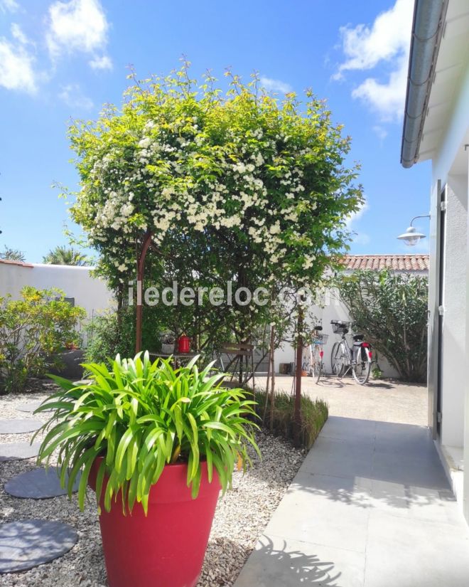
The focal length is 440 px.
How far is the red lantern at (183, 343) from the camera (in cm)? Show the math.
Edge pixels: (184, 334), (184, 353)
True span ≈ 23.2 cm
Span in the image = 353 - 334 = 19 px
Depth = focal length * true span / span in the image = 440 * 23.2 / 19 = 537.3 cm
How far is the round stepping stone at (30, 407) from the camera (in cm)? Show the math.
Edge pixels: (15, 409), (40, 404)
True span ≈ 34.0 cm
Span in the image = sqrt((40 - 15)^2 + (409 - 404)^2) = 25 px
Depth = focal length * true span / span in the image = 440 * 34.0 / 25 = 598.4 cm
